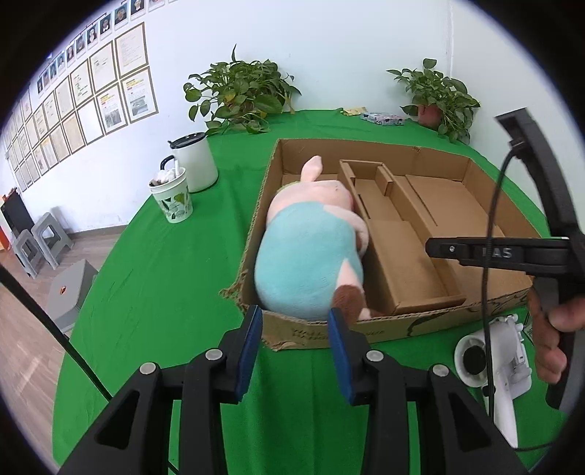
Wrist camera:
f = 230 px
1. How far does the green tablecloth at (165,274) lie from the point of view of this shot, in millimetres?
270 mm
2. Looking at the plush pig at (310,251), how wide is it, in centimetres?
9.5 cm
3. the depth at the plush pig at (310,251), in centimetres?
15.3 cm
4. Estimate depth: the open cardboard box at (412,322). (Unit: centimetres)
15.3 cm
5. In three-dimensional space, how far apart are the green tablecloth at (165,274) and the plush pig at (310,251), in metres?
0.223 m
